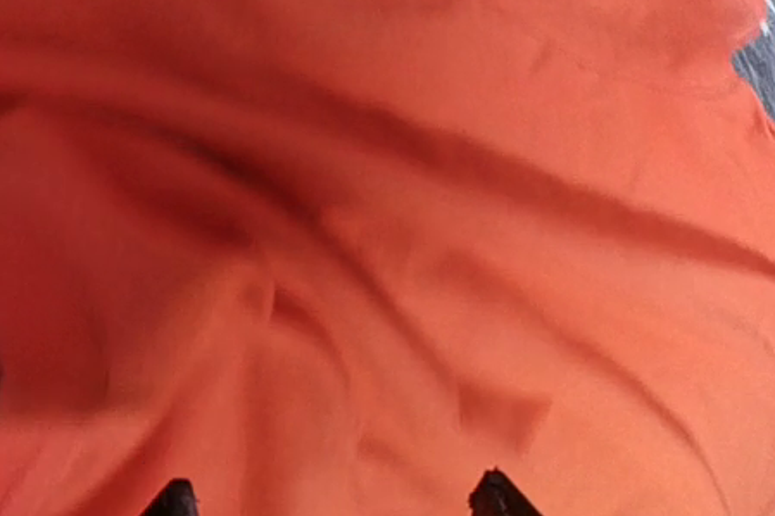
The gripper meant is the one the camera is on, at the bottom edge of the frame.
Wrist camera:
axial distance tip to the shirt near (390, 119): 7.4 cm.
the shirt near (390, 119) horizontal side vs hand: Right.
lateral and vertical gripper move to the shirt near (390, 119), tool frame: Right: 1.3 cm and up: 4.5 cm.
